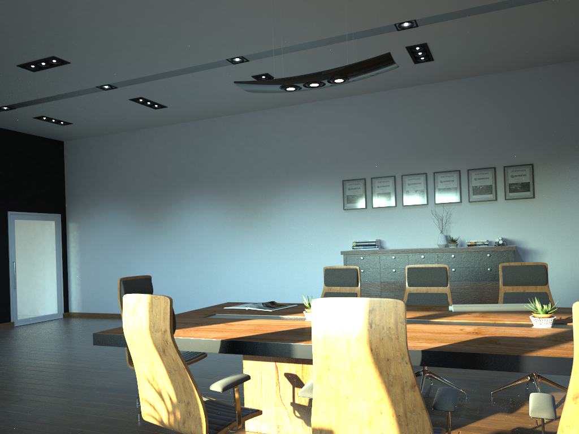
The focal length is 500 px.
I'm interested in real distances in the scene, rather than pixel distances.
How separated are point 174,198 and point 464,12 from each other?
604 centimetres

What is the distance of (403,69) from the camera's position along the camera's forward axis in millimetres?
6912

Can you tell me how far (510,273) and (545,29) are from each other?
10.3 ft

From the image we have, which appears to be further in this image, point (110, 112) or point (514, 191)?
point (110, 112)

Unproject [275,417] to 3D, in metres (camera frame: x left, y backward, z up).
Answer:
(0.10, -3.56, -1.26)

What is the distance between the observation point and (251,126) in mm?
8798

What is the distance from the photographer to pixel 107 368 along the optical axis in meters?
5.76

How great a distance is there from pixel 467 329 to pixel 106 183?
28.7 ft

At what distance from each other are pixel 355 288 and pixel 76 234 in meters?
7.58

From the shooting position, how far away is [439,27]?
5.59 meters

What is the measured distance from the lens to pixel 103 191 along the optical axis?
33.4 feet

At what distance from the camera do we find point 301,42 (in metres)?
5.86

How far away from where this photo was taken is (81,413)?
4195 millimetres

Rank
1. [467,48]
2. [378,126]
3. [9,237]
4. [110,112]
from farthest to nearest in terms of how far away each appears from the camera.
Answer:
[9,237]
[110,112]
[378,126]
[467,48]

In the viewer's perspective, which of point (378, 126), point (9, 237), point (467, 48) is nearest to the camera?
point (467, 48)

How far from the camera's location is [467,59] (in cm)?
659

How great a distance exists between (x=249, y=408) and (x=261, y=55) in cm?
470

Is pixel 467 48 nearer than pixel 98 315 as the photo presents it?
Yes

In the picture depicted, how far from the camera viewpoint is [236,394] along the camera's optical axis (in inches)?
102

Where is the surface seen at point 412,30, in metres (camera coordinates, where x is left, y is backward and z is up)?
(-1.38, -5.63, 2.36)

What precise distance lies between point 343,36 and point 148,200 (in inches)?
214

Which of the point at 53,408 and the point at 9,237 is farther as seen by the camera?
the point at 9,237

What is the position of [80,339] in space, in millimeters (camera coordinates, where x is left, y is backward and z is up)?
(3245, -7780, -1542)
